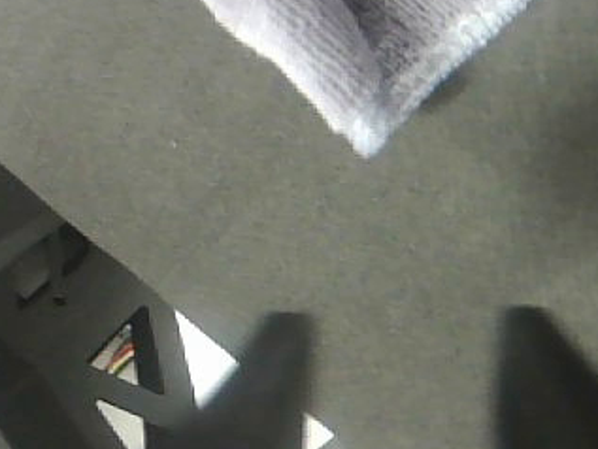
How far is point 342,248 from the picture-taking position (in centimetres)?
19.4

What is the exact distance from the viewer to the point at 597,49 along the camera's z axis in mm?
135

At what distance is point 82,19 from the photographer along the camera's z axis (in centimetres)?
19.0

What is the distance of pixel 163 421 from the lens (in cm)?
45.4

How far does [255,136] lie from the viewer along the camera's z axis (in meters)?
0.186

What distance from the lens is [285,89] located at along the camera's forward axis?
17.3 centimetres

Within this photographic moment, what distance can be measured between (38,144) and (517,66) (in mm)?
124

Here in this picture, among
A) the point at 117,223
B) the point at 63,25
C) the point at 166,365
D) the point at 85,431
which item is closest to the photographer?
the point at 63,25

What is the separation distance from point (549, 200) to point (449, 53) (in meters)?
0.031

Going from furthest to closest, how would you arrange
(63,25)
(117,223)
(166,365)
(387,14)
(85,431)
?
(166,365)
(85,431)
(117,223)
(63,25)
(387,14)

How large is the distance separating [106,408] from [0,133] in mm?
237

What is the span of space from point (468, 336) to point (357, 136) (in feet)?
0.175

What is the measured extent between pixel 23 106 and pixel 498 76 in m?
0.118

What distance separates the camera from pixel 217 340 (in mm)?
240

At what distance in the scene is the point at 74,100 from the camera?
209 mm

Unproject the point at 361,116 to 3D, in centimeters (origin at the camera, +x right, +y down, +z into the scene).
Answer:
(1.1, -1.8, 16.0)

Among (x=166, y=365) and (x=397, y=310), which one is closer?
(x=397, y=310)

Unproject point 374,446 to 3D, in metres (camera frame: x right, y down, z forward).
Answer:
(0.019, 0.053, 0.235)

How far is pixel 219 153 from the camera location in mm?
194

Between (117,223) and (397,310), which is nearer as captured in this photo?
(397,310)

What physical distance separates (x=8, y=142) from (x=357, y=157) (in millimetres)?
97

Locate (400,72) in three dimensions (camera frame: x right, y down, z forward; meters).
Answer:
(0.017, -0.025, 0.156)

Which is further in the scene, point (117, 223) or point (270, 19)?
point (117, 223)
